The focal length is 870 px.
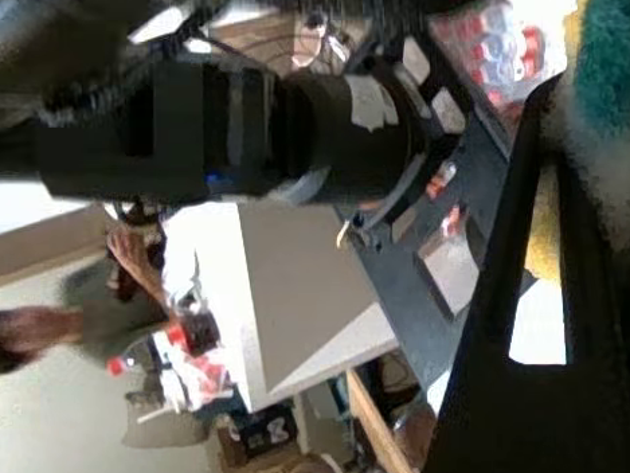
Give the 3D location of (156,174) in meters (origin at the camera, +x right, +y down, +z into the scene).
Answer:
(-0.075, -0.032, 0.455)

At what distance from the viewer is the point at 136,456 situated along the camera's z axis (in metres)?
4.46

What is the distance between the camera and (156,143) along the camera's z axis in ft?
1.49

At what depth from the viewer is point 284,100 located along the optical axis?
0.51 metres

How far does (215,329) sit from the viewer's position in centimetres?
184.2

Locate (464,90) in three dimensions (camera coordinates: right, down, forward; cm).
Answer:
(9.4, -9.3, 54.2)

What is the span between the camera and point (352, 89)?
53.7 centimetres

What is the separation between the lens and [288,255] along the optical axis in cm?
165.5

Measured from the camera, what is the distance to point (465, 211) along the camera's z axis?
1.776ft

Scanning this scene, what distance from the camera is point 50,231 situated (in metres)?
3.91

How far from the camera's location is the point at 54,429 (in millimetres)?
4189
